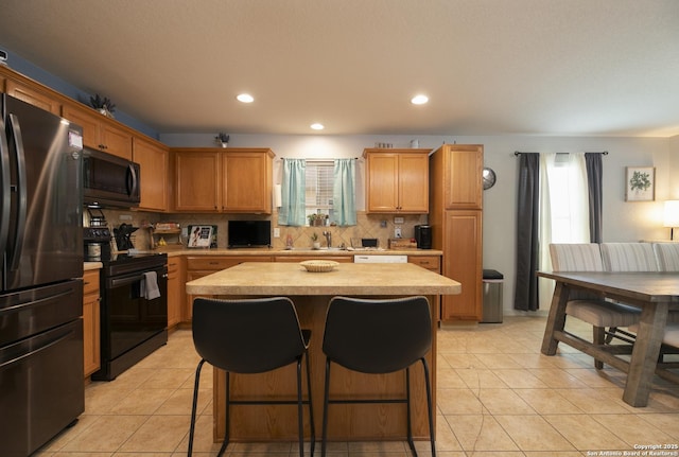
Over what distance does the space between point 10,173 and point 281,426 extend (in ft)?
6.22

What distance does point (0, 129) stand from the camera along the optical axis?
1.41m

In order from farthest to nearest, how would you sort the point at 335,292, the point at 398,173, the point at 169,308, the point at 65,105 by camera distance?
1. the point at 398,173
2. the point at 169,308
3. the point at 65,105
4. the point at 335,292

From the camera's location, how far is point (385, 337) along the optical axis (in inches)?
49.6

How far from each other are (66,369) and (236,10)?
242 centimetres

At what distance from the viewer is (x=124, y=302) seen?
2.57 meters

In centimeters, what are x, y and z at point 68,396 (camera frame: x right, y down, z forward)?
(-163, 101, 180)

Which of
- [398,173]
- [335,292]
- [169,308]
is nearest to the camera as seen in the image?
[335,292]

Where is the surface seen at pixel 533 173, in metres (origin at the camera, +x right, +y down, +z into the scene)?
(2.76, -0.79, 4.26)

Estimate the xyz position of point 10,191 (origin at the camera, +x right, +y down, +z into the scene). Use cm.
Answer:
(-157, -18, 142)

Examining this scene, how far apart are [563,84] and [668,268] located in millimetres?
2095

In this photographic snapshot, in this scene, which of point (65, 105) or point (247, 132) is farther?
point (247, 132)

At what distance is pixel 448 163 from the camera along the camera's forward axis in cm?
379

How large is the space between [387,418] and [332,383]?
0.38 m

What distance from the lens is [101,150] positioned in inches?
111

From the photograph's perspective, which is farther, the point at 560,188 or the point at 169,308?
the point at 560,188

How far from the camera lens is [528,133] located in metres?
4.29

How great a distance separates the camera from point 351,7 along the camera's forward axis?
1843 mm

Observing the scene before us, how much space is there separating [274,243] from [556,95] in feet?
12.4

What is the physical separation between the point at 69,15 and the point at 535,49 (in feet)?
10.6

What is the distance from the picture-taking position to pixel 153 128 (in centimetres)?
414

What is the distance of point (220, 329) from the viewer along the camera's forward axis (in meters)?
1.25

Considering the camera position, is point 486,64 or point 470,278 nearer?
point 486,64
